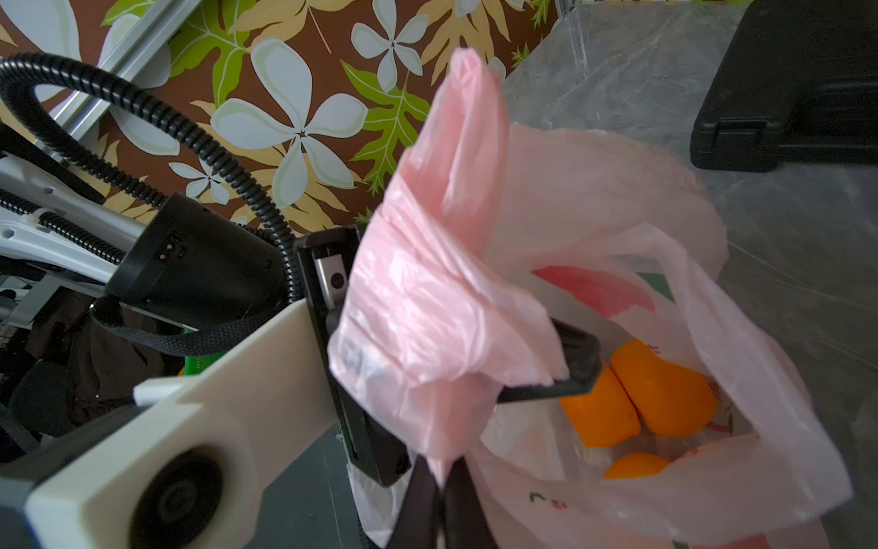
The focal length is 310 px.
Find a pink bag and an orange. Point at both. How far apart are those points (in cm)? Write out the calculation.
Pink bag: at (409, 346), depth ≈ 7.2 cm
Orange: at (602, 414), depth ≈ 25.2 cm
Offset across the image ≈ 16.9 cm
Depth offset = 25.2 - 7.2 = 18.0 cm
Total distance = √(offset across the image² + depth offset²) = √(16.9² + 18.0²) = 24.7 cm
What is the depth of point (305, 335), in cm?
12.2
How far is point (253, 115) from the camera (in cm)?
53.5
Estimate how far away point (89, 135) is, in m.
0.46
